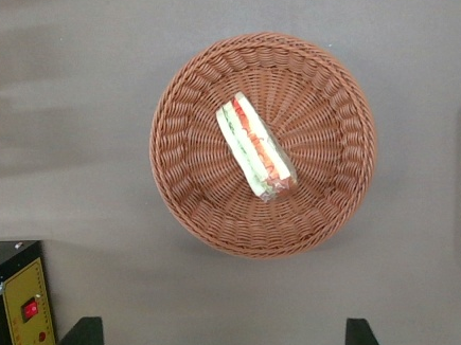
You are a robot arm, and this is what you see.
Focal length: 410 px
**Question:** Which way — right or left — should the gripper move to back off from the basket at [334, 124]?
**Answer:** left

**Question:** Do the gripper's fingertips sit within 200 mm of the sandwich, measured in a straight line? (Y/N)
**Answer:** N

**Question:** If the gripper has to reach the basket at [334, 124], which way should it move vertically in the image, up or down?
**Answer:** up

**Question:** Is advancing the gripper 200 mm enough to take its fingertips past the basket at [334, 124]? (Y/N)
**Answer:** N

